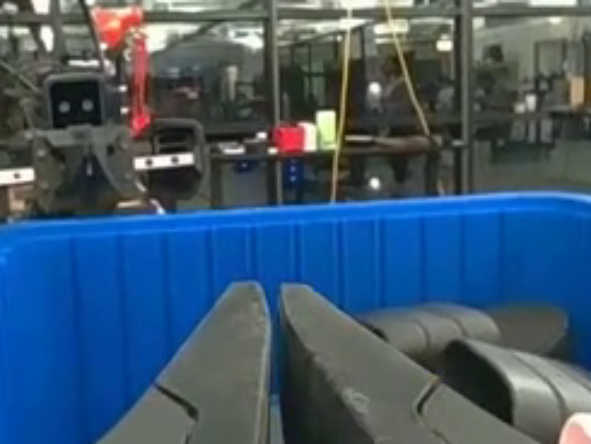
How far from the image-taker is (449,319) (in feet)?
1.717

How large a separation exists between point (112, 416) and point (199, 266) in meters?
0.119

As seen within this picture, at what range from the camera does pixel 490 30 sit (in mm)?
5719

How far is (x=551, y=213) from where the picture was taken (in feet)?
2.011

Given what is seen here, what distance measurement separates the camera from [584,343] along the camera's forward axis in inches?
23.12

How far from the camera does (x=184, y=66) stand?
5.376 metres

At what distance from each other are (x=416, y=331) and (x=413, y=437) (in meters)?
0.444

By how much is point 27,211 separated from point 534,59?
5642mm

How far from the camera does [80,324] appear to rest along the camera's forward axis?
532 mm

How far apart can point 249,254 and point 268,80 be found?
4962 millimetres

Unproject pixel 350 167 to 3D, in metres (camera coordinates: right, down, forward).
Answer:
(0.368, -0.386, 5.580)

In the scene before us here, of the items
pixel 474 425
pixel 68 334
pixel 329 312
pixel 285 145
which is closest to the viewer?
pixel 474 425

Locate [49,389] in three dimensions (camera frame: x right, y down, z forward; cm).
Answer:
(-16.1, 10.9, 50.4)

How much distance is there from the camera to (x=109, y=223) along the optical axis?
21.17 inches

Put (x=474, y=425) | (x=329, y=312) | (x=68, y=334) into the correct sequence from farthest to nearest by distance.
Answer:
1. (x=68, y=334)
2. (x=329, y=312)
3. (x=474, y=425)

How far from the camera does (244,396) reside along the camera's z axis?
2.84 inches

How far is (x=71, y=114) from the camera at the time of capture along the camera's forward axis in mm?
607

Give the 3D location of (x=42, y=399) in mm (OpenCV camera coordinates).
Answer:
(-162, 113, 493)

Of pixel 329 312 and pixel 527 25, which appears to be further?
pixel 527 25

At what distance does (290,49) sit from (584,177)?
2295mm

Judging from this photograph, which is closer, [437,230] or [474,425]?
[474,425]

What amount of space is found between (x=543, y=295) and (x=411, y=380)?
559 millimetres
